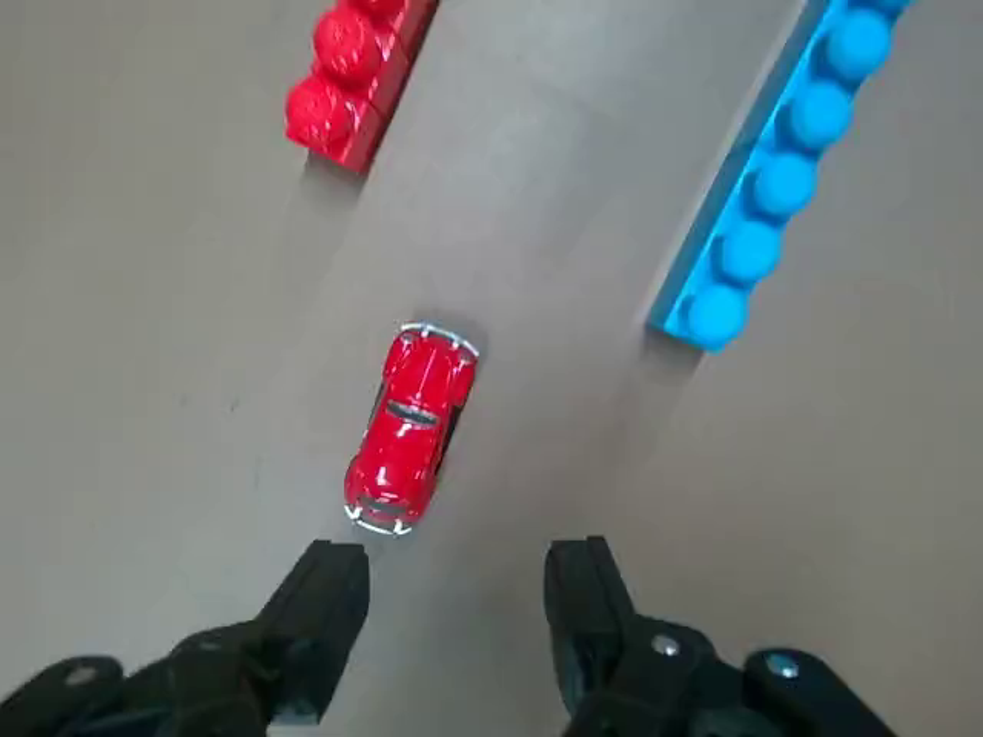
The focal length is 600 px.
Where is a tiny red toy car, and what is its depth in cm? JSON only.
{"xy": [432, 364], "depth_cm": 29.8}
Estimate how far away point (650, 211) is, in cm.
31.6
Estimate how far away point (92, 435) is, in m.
0.340
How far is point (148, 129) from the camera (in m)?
0.312
